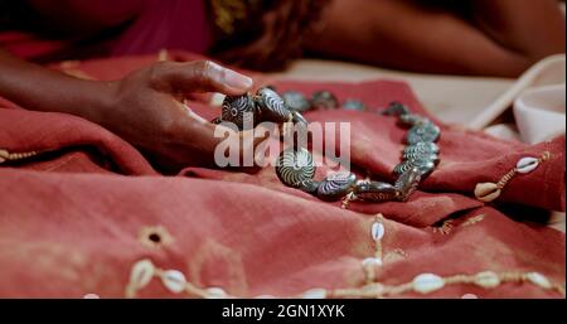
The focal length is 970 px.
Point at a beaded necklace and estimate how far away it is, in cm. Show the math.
Location: (339, 180)
Edges: (223, 112), (432, 170)
Apparent size = √((432 − 223)² + (170 − 112)²) = 217 px
Real size ≈ 17.0 cm
Distance from the camera = focal length × real size / apparent size = 970 × 17.0 / 217 = 76.0 cm
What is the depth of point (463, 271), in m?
0.687
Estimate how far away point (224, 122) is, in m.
0.742
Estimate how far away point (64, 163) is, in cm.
73.5
